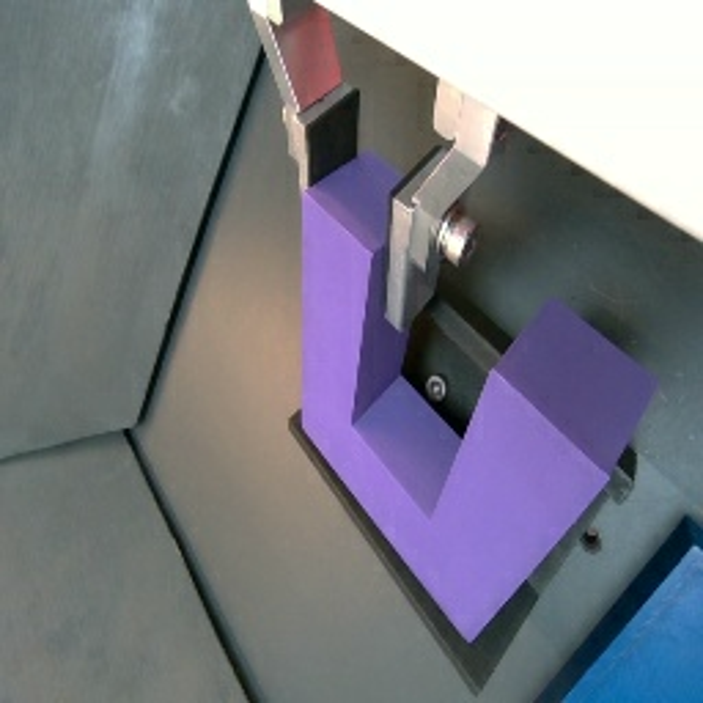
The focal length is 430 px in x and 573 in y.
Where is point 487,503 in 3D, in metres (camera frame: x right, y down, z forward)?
(0.042, 0.033, 0.124)

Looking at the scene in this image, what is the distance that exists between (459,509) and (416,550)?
0.040 meters

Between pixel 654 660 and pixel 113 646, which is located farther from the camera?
pixel 113 646

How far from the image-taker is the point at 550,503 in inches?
4.15

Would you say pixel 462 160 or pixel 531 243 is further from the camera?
pixel 531 243

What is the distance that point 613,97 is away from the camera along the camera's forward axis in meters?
0.057

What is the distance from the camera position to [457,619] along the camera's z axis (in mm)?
165

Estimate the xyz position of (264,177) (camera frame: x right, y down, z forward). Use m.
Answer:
(-0.051, -0.085, 0.278)

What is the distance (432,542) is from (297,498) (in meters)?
0.119

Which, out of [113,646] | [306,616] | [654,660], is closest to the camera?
[654,660]

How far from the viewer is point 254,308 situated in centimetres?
28.3

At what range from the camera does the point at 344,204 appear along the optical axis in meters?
0.131

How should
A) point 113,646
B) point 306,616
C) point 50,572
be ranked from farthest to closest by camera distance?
point 50,572 > point 113,646 > point 306,616

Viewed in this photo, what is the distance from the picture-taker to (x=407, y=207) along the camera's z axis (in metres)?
0.108

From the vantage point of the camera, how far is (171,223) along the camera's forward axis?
0.302 meters

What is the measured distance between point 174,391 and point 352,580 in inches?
7.17

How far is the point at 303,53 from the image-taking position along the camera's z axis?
122 mm

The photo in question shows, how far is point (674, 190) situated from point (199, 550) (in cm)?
32.2

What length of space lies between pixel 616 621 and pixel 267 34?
0.600 ft

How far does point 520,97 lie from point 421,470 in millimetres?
114

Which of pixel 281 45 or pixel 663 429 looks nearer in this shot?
pixel 281 45

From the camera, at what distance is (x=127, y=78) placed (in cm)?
27.4

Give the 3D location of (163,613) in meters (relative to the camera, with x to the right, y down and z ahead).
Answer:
(-0.126, 0.138, 0.297)
